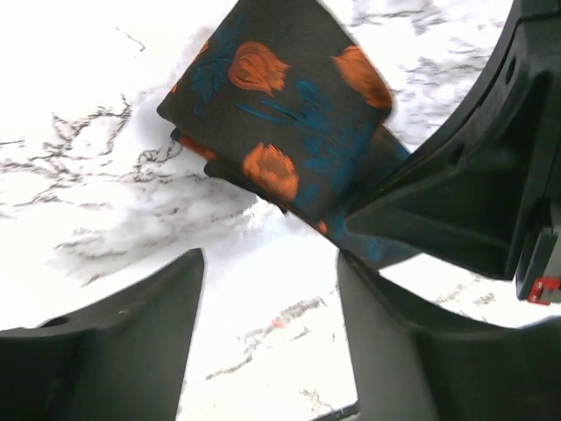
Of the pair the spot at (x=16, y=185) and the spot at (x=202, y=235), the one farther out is the spot at (x=202, y=235).
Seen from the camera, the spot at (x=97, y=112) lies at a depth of 15 centimeters.
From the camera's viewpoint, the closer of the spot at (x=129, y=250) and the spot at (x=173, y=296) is the spot at (x=173, y=296).
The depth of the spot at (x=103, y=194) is 16 centimeters.
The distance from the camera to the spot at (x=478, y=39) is 22 centimeters.
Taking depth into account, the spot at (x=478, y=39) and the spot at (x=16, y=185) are 27 centimeters apart.
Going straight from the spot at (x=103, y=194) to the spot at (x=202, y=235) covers 5 centimeters.
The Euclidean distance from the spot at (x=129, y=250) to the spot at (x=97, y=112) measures 7 centimeters.
